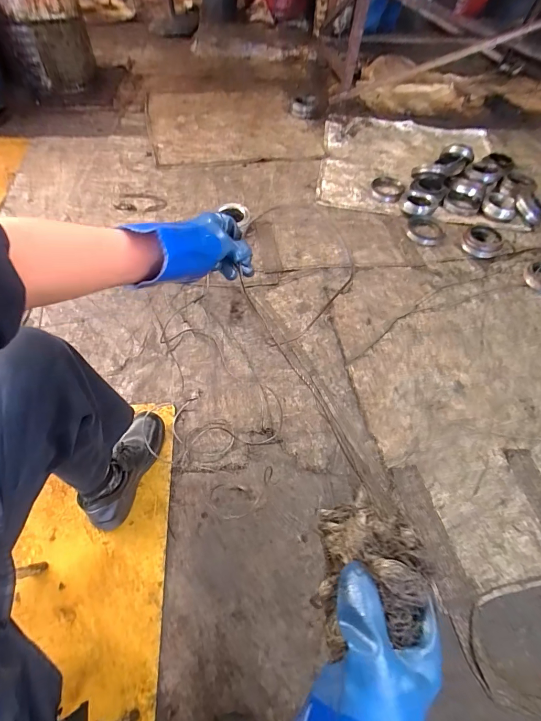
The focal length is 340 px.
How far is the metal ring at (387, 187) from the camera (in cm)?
156.6
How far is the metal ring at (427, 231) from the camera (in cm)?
140.5
